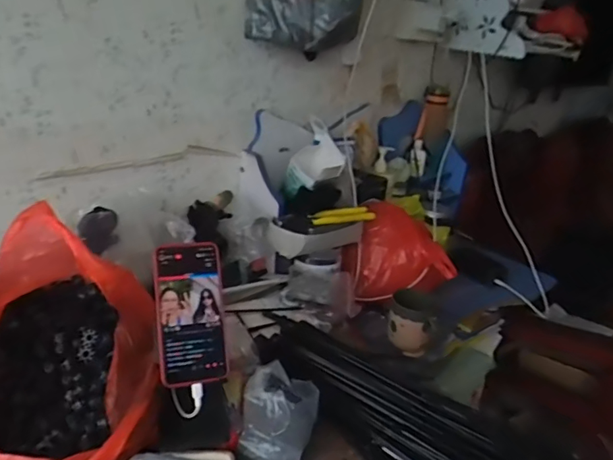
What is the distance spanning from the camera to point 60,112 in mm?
760

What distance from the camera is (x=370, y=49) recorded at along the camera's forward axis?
46.30 inches

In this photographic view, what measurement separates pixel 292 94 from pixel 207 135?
0.707 ft

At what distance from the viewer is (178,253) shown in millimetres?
598

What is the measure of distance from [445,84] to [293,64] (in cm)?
50.8

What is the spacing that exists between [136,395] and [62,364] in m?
0.097

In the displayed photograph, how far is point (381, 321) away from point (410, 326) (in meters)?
0.146

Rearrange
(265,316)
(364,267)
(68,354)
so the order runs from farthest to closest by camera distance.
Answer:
(364,267) → (265,316) → (68,354)

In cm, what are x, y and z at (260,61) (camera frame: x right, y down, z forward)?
(-9.0, -32.8, 96.6)

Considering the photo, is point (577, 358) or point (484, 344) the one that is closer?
point (484, 344)

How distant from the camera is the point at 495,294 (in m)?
1.216

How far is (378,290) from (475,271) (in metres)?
0.438

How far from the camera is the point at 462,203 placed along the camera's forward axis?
1.361 meters

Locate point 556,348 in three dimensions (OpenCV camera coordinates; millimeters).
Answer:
(730, 347, 1447)

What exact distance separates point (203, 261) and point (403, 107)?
0.926 metres

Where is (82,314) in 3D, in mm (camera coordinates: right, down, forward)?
(-276, 103, 610)

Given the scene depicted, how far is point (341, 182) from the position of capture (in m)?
1.078

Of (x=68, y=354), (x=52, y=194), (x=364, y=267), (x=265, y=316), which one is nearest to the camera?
(x=68, y=354)

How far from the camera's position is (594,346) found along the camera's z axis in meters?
1.316

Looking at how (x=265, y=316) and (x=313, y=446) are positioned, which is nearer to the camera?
(x=313, y=446)

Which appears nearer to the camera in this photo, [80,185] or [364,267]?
[80,185]

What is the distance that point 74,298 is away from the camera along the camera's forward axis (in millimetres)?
620

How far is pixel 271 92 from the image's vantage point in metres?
1.006
